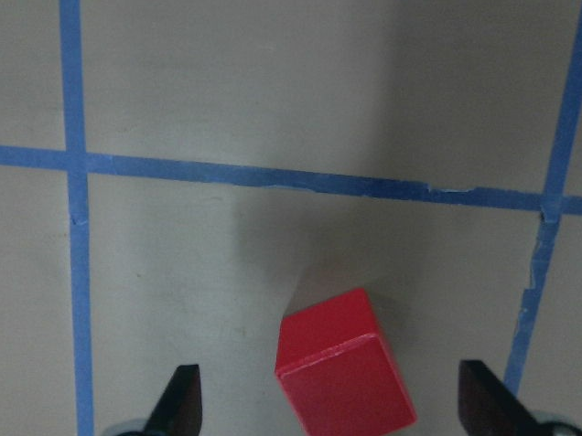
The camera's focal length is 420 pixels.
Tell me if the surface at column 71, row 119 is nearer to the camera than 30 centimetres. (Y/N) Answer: Y
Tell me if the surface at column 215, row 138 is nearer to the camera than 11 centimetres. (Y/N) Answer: N
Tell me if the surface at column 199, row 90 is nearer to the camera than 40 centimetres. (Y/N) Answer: Y
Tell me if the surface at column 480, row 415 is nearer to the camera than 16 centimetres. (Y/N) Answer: Y
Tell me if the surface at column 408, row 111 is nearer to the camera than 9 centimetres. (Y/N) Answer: N
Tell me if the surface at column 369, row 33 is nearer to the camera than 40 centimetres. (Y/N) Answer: Y
